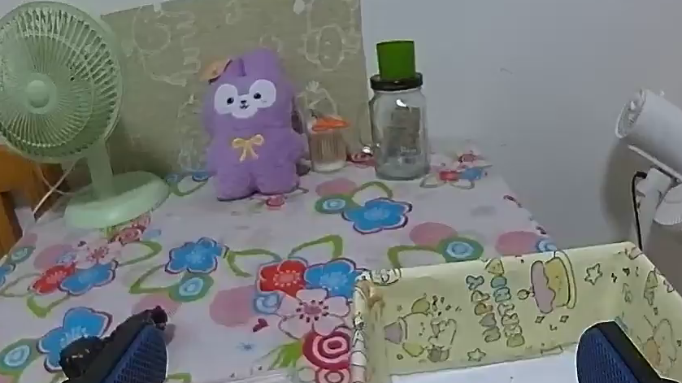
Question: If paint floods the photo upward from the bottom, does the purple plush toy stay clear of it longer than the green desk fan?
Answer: No

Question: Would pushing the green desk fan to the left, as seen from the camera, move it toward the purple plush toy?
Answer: No

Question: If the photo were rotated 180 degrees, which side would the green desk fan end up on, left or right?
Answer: Right

